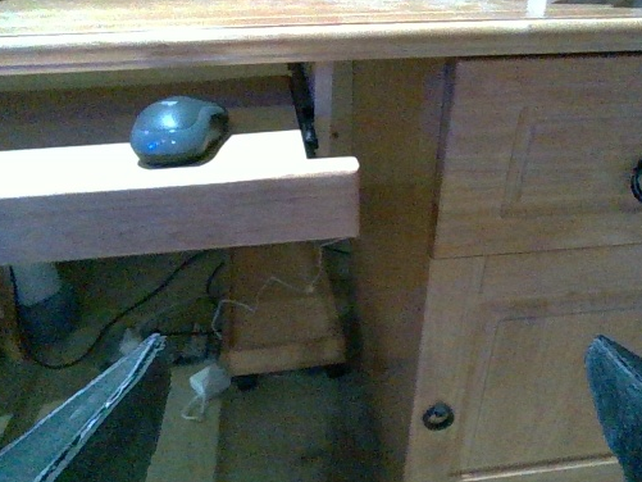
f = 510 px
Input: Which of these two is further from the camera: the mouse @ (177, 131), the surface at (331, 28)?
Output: The surface at (331, 28)
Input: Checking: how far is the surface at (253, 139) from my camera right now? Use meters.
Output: Around 0.361 m
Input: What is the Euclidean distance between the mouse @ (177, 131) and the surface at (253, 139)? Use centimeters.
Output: Around 5.7 cm
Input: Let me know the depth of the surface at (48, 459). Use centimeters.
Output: Around 6.8 cm
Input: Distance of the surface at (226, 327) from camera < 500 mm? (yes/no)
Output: No
